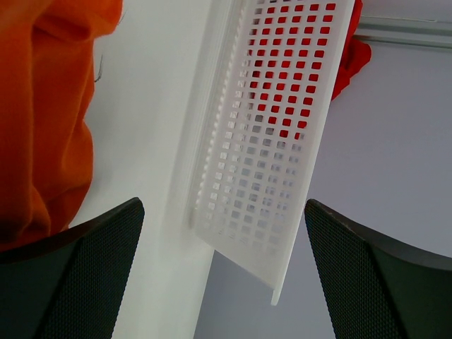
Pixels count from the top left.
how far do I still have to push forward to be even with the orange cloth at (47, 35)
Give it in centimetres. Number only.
1.9

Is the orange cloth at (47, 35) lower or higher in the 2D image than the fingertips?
higher

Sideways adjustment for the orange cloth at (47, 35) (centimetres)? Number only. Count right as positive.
-6.3

